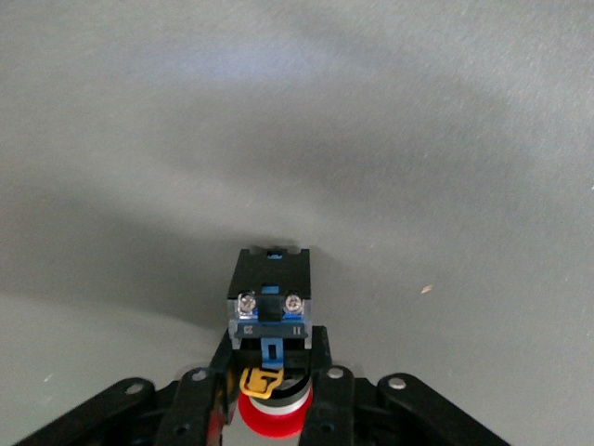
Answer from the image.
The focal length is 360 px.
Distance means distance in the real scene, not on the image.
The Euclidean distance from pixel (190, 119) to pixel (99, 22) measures 4 centimetres.
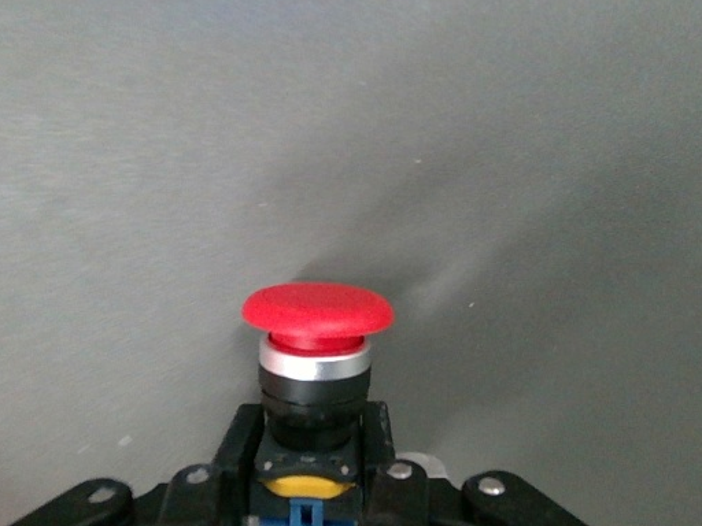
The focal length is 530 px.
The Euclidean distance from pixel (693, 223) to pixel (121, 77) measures 18 centimetres.
